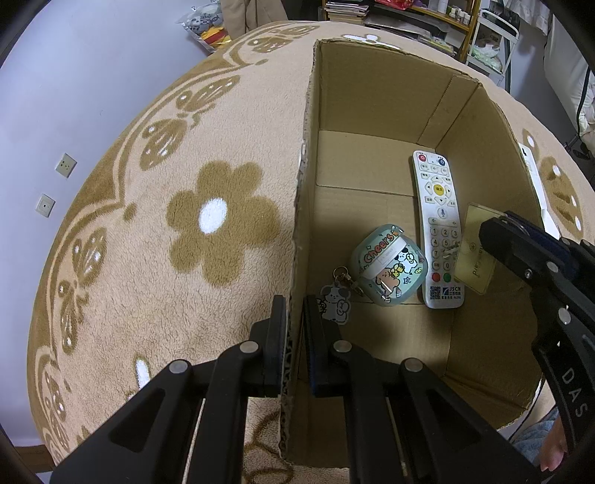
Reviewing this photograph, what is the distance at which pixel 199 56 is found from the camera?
830 mm

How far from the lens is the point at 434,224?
0.548 ft

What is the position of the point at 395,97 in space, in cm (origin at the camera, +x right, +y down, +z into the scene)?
(8.7, -12.6, 15.6)

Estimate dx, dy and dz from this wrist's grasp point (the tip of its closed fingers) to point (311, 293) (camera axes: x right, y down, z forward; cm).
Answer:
(1.3, 0.3, 4.4)

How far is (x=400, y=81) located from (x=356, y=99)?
45 mm

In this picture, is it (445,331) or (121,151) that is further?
(121,151)

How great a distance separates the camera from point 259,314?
6.83 inches

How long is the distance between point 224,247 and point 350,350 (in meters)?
0.146

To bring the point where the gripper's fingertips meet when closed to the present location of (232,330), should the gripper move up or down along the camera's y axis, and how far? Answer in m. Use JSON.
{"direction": "down", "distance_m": 0.035}

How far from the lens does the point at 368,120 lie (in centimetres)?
19.2

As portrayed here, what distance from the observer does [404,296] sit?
14.9cm

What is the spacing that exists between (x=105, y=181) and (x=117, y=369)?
0.265m

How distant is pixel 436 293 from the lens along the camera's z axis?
153 millimetres

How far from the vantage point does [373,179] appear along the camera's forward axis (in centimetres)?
19.8

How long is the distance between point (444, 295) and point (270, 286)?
0.141 meters

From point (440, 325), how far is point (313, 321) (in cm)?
13.9

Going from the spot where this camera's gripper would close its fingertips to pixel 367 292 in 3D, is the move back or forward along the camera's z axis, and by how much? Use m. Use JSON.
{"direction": "forward", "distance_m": 0.027}

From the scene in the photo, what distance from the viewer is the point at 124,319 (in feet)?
0.587

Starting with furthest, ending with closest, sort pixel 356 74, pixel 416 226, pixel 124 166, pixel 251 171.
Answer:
pixel 124 166 → pixel 251 171 → pixel 416 226 → pixel 356 74

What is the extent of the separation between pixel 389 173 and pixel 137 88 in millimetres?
1152

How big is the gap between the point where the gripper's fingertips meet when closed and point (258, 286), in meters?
0.057

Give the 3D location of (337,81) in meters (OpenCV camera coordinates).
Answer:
(0.034, -0.133, 0.152)

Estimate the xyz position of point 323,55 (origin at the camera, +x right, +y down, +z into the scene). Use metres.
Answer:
(0.021, -0.139, 0.127)

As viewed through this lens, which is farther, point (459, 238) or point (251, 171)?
point (251, 171)

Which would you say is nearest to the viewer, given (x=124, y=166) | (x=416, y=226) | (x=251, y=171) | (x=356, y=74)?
(x=356, y=74)

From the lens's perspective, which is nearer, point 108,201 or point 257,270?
point 257,270

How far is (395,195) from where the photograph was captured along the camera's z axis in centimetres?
19.2
